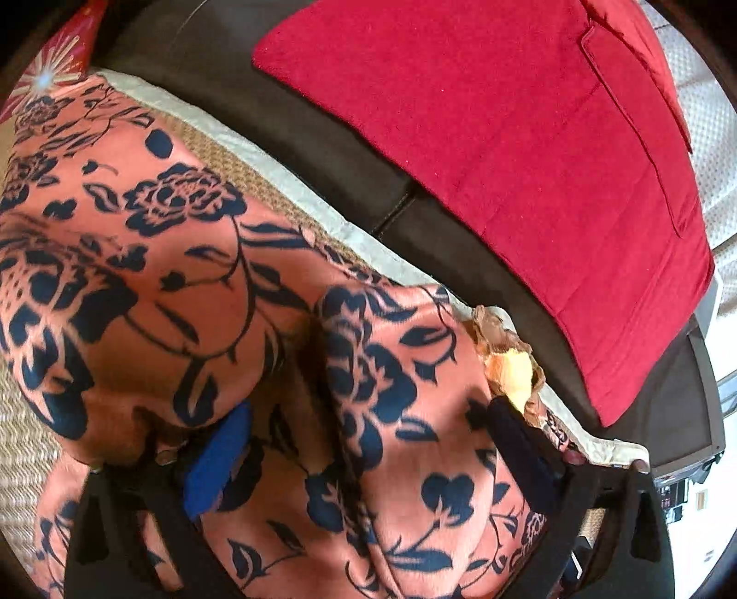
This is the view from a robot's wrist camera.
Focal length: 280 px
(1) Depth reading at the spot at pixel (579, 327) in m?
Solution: 0.304
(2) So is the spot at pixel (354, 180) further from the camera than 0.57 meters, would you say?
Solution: No
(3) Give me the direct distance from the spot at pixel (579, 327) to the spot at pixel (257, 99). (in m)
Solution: 0.486
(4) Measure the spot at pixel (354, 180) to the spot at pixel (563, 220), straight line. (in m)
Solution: 0.239
